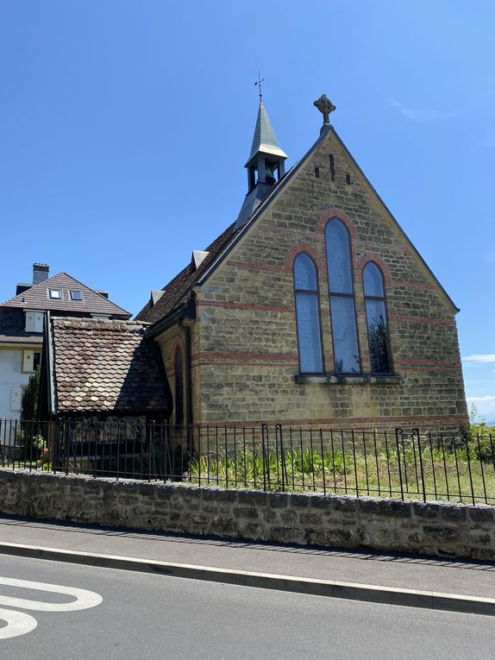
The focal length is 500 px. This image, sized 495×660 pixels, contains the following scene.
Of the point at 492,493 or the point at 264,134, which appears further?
the point at 264,134

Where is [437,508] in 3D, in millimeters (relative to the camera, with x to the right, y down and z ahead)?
(2666, 2502, 7062)

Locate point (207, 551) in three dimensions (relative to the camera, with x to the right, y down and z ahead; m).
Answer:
(-0.59, 3.25, 7.38)

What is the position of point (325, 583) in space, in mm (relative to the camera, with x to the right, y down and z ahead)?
(923, 3000, 5961)

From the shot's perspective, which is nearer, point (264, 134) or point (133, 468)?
point (133, 468)

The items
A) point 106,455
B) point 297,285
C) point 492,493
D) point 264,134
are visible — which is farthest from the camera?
point 264,134

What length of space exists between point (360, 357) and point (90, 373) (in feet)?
25.1

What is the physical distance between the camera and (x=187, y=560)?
6.93 m

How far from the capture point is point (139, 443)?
13.2 metres

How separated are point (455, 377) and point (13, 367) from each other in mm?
26656

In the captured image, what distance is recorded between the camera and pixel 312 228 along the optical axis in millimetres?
15016

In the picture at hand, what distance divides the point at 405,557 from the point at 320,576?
152 centimetres

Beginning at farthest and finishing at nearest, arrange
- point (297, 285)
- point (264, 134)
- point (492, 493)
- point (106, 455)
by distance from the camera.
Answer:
1. point (264, 134)
2. point (297, 285)
3. point (106, 455)
4. point (492, 493)

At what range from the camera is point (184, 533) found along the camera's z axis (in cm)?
841

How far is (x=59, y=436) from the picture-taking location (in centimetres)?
1026

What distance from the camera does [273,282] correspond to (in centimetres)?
1405

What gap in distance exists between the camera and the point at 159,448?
42.0ft

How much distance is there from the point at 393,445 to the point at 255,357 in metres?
4.78

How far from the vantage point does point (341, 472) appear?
1098cm

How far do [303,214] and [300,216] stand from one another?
0.45 ft

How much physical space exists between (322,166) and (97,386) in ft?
30.6

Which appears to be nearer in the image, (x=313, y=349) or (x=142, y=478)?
(x=142, y=478)

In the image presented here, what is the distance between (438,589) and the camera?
5.75m
